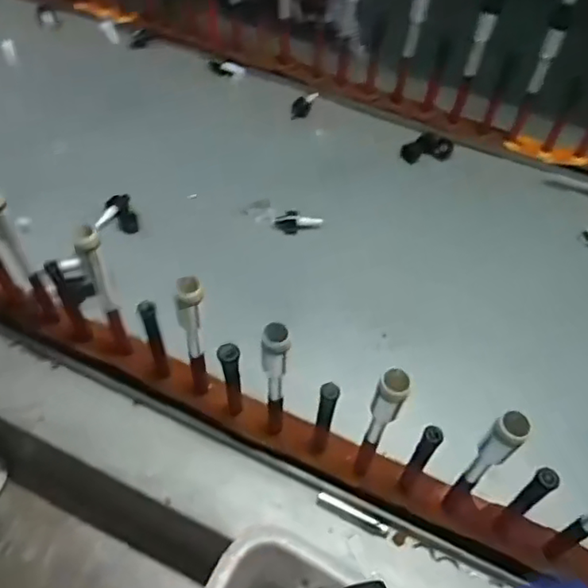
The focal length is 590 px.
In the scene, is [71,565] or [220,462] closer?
[220,462]

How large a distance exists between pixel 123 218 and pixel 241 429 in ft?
1.268

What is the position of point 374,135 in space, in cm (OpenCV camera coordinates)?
(14.0, -27.6, 101.8)

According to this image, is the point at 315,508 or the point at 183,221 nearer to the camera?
the point at 315,508

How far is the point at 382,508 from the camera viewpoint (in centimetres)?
63.5

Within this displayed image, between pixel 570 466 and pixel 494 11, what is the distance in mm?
651

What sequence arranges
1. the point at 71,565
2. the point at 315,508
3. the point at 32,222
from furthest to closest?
the point at 32,222
the point at 71,565
the point at 315,508

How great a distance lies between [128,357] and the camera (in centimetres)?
70.1

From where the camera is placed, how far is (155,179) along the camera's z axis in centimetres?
100.2

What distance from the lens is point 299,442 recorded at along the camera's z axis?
2.184 feet

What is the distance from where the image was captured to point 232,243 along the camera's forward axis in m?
0.984

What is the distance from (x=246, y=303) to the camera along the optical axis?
98.4 centimetres

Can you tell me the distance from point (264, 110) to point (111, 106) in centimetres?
28.2

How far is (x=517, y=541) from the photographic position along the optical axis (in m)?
0.611

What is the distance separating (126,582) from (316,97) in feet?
2.734

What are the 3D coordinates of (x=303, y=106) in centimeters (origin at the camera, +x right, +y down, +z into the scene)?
(1.6, -33.7, 105.5)

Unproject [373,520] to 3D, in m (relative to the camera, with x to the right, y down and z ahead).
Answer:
(0.085, 0.243, 0.628)

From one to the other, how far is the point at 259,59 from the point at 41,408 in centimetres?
76.6

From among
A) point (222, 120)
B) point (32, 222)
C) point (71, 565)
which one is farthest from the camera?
point (222, 120)

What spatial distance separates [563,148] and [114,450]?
84.5 centimetres

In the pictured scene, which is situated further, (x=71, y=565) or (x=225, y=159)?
(x=225, y=159)

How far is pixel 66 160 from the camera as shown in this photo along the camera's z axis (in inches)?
39.65

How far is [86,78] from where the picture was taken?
1.102 meters
